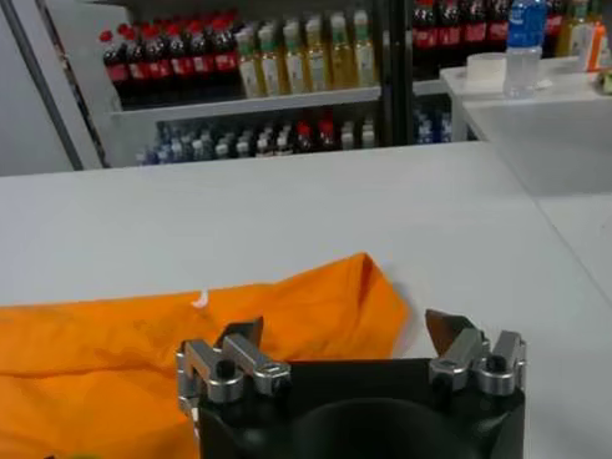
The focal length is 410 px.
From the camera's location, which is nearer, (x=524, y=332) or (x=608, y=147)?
(x=524, y=332)

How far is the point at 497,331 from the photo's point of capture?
28.7 cm

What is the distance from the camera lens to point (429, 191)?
1.587ft

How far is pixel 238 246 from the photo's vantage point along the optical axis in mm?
441

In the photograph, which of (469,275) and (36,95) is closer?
(469,275)

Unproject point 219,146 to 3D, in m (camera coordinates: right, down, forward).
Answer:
(-0.290, -0.282, 1.435)

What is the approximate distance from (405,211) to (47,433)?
1.182ft

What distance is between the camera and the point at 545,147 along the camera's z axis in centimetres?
55.0

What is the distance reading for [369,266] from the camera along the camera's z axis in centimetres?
33.3

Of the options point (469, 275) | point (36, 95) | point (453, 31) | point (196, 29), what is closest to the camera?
point (469, 275)

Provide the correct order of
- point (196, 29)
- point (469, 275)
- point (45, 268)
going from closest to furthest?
point (469, 275) → point (45, 268) → point (196, 29)

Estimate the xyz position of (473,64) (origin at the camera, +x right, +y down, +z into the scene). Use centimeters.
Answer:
(39.1, -38.6, 93.8)

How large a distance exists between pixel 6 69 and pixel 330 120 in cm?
160.2

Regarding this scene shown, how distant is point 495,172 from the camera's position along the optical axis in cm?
50.1

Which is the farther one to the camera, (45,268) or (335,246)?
(45,268)

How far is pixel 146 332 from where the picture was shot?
1.114ft

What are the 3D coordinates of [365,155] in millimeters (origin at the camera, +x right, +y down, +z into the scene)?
(89, -109, 605)

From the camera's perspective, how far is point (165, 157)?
146.3 cm

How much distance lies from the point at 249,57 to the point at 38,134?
1.438m

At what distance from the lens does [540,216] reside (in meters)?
0.404

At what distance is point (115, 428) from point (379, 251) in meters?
0.253

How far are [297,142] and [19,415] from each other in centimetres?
118.5

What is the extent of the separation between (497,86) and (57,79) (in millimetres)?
1936
